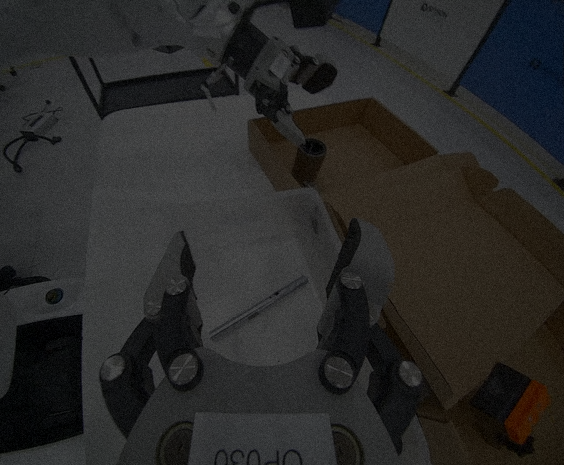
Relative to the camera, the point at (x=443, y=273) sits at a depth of 28 cm.
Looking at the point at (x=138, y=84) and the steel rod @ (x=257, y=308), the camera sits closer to the steel rod @ (x=257, y=308).
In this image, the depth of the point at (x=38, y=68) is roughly 226 cm.
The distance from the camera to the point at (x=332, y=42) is 267 cm.
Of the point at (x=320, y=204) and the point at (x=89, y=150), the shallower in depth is the point at (x=320, y=204).
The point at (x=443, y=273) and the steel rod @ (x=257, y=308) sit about 26 cm from each other.
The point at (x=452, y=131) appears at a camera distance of 172 cm.
